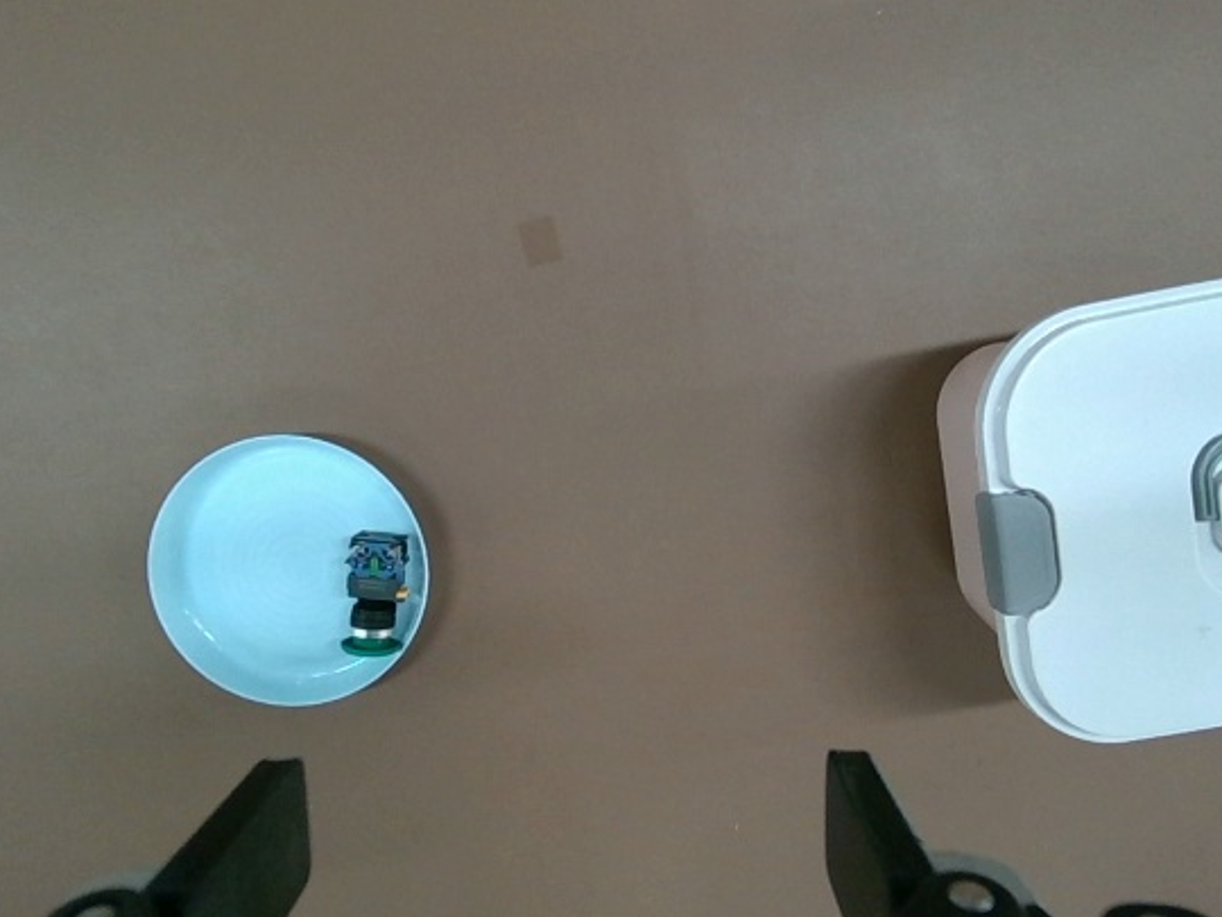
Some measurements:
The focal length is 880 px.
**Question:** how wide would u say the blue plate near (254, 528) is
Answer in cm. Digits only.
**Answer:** 18.4

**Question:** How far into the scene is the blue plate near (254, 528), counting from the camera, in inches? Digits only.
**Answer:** 23.2

